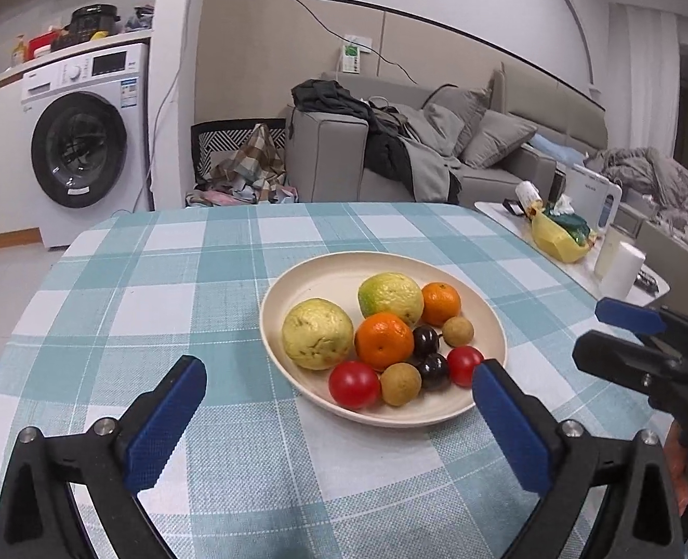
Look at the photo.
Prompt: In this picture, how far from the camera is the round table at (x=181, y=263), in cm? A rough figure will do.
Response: 32

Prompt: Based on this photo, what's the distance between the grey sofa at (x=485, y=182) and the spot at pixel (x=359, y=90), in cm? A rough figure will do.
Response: 82

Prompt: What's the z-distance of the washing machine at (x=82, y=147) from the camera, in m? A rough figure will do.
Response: 0.98

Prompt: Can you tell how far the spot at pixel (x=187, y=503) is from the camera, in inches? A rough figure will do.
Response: 5

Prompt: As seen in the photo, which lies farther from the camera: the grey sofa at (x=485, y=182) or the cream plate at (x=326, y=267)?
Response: grey sofa

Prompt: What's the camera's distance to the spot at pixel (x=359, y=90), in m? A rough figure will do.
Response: 1.50

